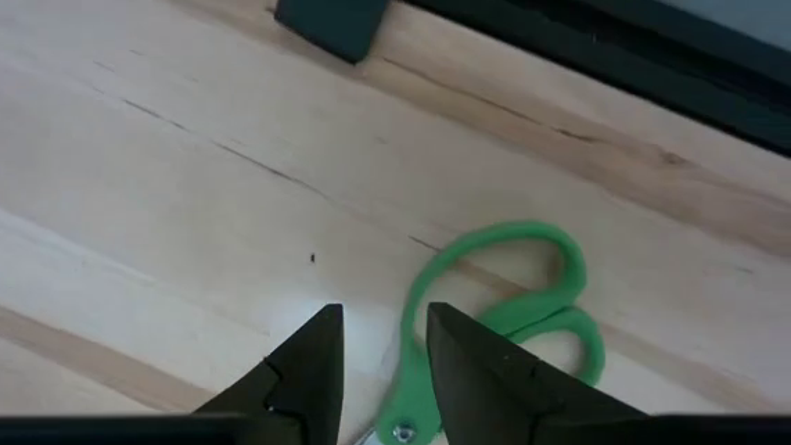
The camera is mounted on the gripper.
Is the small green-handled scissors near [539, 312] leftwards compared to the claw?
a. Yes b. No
b. No
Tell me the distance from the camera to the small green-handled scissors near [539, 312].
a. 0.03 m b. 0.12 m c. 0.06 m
b. 0.12 m
